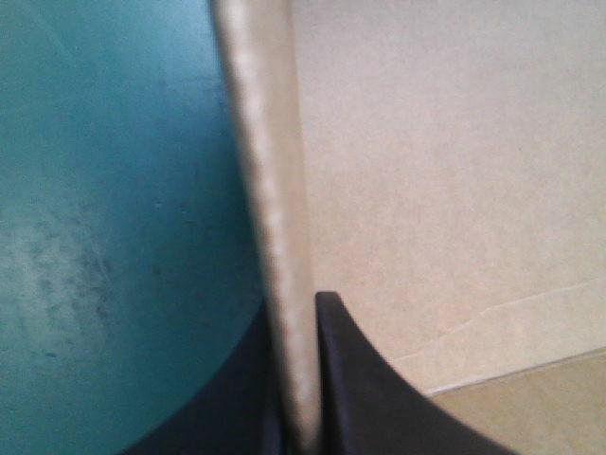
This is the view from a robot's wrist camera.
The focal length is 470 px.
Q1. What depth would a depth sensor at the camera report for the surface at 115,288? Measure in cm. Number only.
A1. 19.0

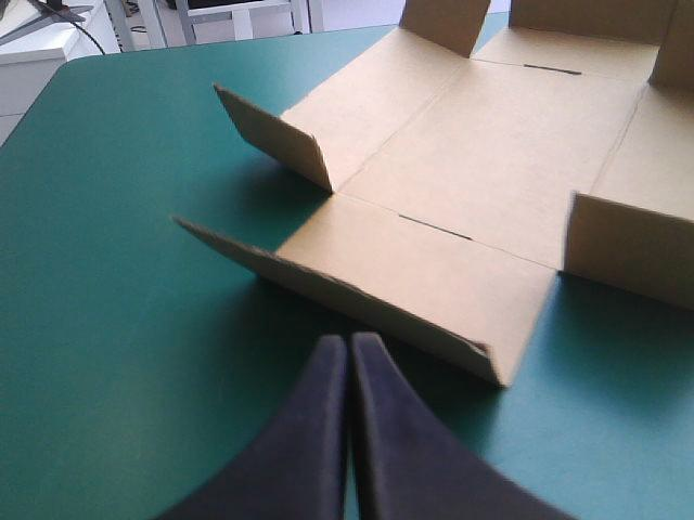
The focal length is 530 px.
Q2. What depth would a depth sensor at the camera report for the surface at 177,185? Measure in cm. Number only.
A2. 47.3

